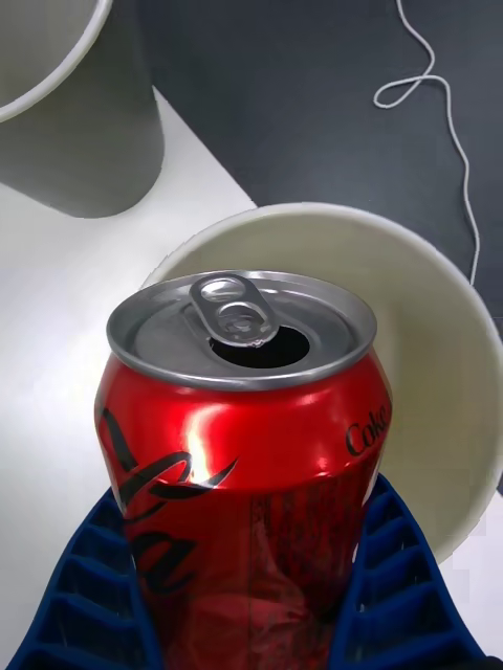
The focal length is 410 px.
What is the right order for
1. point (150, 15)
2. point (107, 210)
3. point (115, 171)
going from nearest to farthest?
point (115, 171)
point (107, 210)
point (150, 15)

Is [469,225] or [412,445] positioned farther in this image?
[469,225]

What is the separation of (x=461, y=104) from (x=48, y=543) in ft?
2.439

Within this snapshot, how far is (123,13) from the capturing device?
9.53 inches

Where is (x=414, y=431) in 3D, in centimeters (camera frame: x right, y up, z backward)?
(11.6, -6.5, -28.4)

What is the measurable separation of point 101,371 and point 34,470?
130 mm

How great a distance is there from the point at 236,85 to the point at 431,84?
0.264 m

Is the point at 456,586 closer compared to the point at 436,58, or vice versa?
the point at 456,586

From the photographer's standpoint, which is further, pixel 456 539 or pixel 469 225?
pixel 469 225

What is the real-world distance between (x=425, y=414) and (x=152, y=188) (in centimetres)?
35.6

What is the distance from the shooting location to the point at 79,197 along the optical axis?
0.367 metres

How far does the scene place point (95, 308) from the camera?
0.449m

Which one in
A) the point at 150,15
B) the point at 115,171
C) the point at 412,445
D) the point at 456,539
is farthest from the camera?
the point at 150,15

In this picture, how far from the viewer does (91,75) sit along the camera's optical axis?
234 mm

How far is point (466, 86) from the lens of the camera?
1.805ft

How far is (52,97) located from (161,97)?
271mm

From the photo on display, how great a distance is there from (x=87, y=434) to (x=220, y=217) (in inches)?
10.92

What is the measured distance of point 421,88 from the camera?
545mm

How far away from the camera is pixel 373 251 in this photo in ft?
0.774

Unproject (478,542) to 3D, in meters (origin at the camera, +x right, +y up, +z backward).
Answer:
(0.265, -0.235, -0.466)

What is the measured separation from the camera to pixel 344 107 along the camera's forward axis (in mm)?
530

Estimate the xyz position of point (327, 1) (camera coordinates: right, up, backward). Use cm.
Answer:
(10.7, 44.9, -54.1)

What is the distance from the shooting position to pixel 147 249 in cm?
44.8
